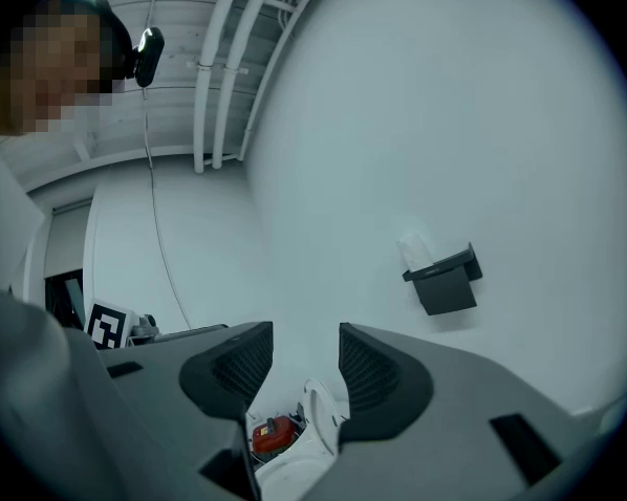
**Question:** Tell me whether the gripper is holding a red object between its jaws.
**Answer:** No, the gripper's jaws are open and empty.

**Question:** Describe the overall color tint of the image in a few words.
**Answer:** Cool, bluish-green tint

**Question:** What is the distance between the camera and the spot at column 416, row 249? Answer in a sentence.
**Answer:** In camera coordinates, the spot at column 416, row 249 has a depth of 39.8 cm.

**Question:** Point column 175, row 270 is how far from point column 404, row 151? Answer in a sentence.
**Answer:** The real-world distance between point column 404, row 151 and point column 175, row 270 is approximately 147.3 cm.

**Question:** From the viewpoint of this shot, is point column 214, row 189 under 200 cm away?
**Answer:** yes

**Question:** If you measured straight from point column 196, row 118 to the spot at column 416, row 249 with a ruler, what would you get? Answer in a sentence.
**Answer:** Taking depth into account, point column 196, row 118 and the spot at column 416, row 249 are 159.5 cm apart.

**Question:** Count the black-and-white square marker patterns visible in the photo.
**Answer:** One

